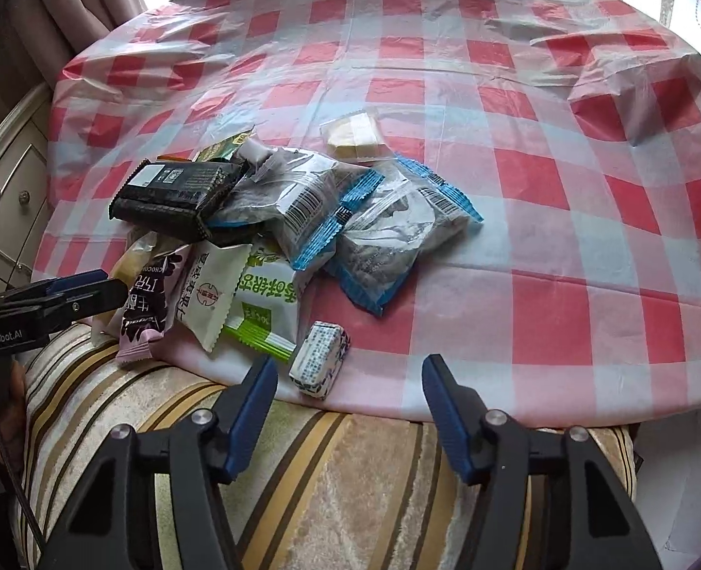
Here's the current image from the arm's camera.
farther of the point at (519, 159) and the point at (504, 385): the point at (519, 159)
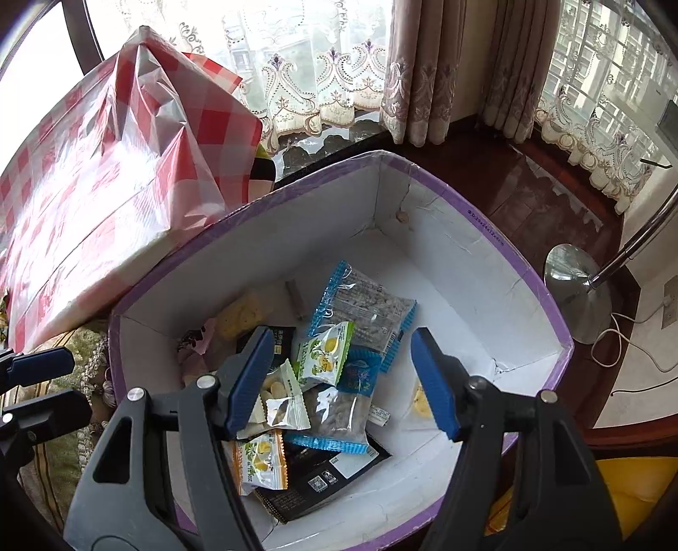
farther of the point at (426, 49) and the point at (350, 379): the point at (426, 49)
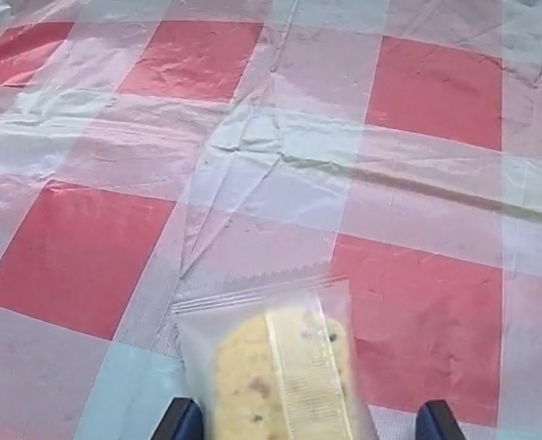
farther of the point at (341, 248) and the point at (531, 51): the point at (531, 51)
